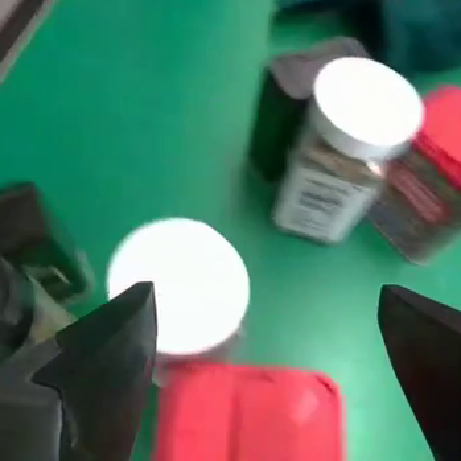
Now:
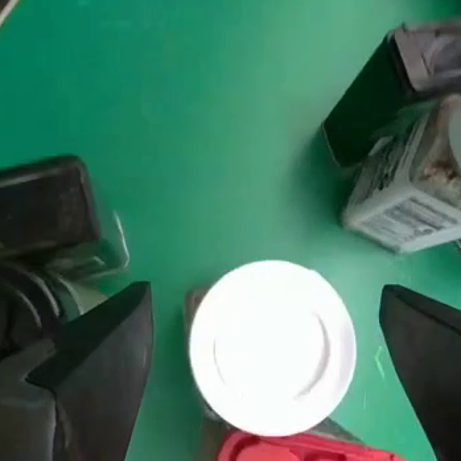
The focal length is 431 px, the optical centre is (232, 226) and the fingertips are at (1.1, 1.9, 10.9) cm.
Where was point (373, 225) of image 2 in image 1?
[298, 220]
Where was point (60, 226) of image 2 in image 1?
[18, 229]
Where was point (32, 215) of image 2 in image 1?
out of view
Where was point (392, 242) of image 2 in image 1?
[320, 234]
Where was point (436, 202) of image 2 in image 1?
[322, 176]
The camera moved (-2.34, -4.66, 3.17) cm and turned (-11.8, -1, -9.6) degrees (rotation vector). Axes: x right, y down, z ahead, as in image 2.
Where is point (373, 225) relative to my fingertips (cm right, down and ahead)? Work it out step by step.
In image 1: (298, 220)
Lens distortion: small
Corrected for the turn = (298, 220) rotated by (11.8, 1, 9.6) degrees = (315, 142)
Shift in y = 142 - 225 = -83 px
Pixels from centre = 142 - 226 = -84 px
Depth = (focal length * move down - pixels from centre * move ahead) / shift = (431 * (-4.66) - (-84) * 3.17) / (-83) = (-2008.46 - (-266.28)) / (-83) = -1742.18 / (-83) = 21.0 cm
Right of the camera = (x - centre x) * depth / focal length = (373 - 232) * 21.0 / 431 = 6.9 cm
Down from the camera = (y - centre y) * depth / focal length = (225 - 226) * 21.0 / 431 = 0.0 cm
Offset = (right, down, depth) - fingertips = (6.9, 0.0, 21.0) - (1.1, 1.9, 10.9) = (5.8, -1.9, 10.1) cm
Would the fingertips close on that exact spot? no
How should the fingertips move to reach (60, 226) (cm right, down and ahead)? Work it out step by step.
In image 1: (18, 229)
Lens distortion: small
Corrected for the turn = (18, 229) rotated by (11.8, 1, 9.6) degrees = (31, 104)
Shift in y = 104 - 226 = -122 px
Pixels from centre = 104 - 226 = -122 px
Depth = (focal length * move down - pixels from centre * move ahead) / shift = (431 * (-4.66) - (-122) * 3.17) / (-122) = (-2008.46 - (-386.74)) / (-122) = -1621.72 / (-122) = 13.3 cm
Right of the camera = (x - centre x) * depth / focal length = (60 - 232) * 13.3 / 431 = -5.3 cm
Down from the camera = (y - centre y) * depth / focal length = (226 - 226) * 13.3 / 431 = 0.0 cm
Offset = (right, down, depth) - fingertips = (-5.3, 0.0, 13.3) - (1.1, 1.9, 10.9) = (-6.4, -1.9, 2.4) cm
Would the fingertips close on that exact spot? no
